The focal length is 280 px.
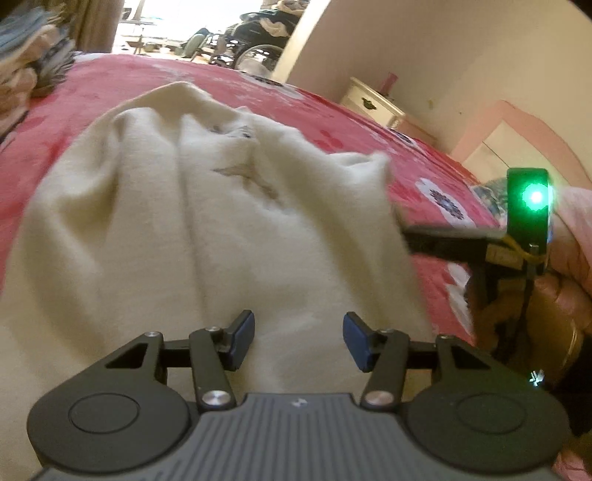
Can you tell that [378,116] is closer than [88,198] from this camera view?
No

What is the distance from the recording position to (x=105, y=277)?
0.146 m

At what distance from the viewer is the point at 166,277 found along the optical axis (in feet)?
0.505

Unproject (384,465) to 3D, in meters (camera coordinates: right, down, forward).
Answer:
(0.016, 0.040, 0.039)

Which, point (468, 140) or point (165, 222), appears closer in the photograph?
point (165, 222)

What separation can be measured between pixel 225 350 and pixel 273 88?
2.425ft

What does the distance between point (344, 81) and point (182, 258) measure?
1.781 m

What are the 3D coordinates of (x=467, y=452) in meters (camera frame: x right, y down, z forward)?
(0.034, 0.040, 0.037)

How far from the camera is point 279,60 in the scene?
155.0 centimetres

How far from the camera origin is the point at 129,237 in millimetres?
160

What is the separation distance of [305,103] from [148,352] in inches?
29.31

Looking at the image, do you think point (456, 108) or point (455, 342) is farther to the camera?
point (456, 108)

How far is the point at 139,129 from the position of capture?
223 millimetres

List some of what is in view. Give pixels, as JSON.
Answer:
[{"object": "garment", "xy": [207, 237]}]

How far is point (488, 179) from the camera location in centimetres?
107.5

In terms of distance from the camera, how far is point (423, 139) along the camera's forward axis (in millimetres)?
1316

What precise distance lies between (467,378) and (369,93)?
5.378 ft

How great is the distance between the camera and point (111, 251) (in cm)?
15.3
